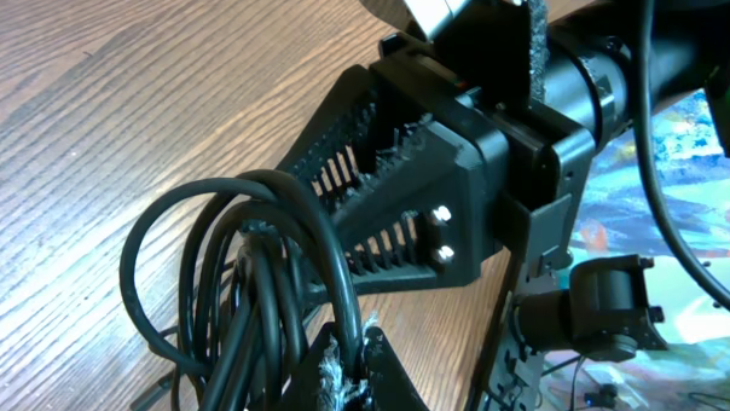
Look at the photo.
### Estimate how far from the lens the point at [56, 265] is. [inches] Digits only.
10.4

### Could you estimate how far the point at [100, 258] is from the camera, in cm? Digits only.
28.1

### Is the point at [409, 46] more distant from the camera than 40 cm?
No.

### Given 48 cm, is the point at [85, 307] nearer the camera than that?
Yes.

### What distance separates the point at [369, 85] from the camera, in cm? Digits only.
14.6

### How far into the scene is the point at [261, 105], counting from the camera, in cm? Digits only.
40.3

